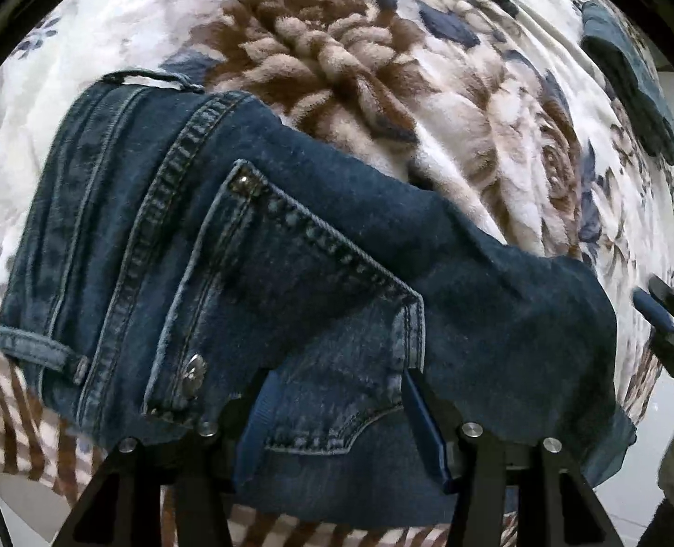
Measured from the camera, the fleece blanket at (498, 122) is 147 mm away.
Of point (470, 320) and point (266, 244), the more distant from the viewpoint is point (470, 320).
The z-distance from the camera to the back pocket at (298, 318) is 122 mm.
